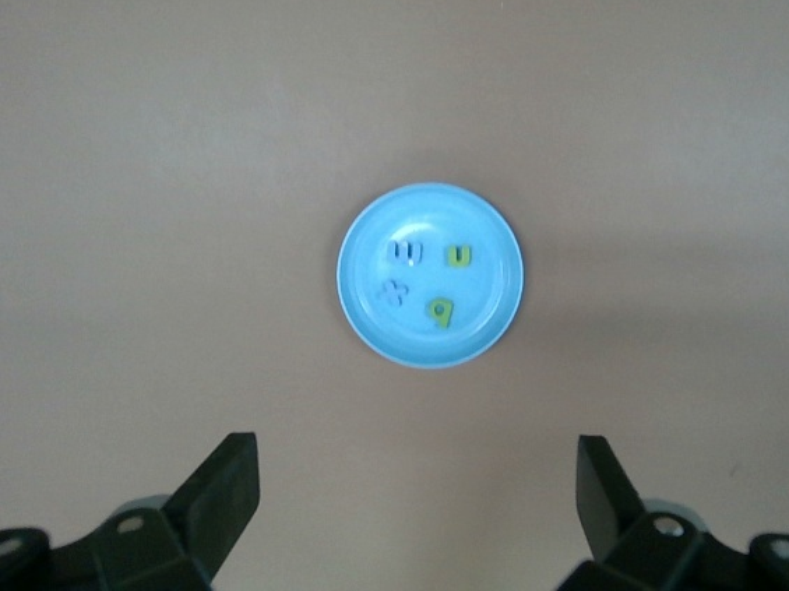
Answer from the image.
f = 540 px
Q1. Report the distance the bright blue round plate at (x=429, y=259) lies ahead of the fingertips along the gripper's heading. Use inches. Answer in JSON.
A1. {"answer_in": 17.3}

